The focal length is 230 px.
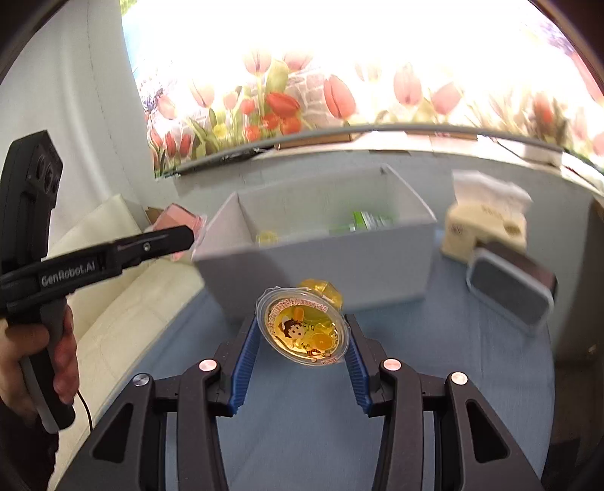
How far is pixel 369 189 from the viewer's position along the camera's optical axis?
39.1cm

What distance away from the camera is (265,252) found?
0.804 feet

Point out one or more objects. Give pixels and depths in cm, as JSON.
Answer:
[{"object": "yellow jelly cup", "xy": [302, 328], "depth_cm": 10.4}, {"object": "worktop", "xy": [302, 434], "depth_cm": 18.1}]

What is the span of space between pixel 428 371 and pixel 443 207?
37.8cm

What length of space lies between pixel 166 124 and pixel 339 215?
0.648 metres

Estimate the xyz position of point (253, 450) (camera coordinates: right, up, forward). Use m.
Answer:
(-0.045, -0.191, 0.173)

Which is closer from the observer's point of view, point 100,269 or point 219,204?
point 100,269

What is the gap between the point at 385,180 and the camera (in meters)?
0.377

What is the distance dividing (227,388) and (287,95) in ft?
1.754

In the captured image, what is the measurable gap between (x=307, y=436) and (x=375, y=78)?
0.560 m

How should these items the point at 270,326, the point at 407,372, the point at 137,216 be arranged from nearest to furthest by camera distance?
the point at 407,372
the point at 270,326
the point at 137,216

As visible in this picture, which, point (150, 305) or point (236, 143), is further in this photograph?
point (150, 305)

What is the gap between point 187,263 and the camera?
1005 mm

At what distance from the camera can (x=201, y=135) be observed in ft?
1.852

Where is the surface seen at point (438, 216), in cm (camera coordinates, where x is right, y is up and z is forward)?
(31.7, 9.9, 45.0)

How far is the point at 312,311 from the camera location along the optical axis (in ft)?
0.354

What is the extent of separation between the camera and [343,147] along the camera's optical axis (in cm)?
49.4

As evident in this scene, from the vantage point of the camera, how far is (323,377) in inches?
9.04
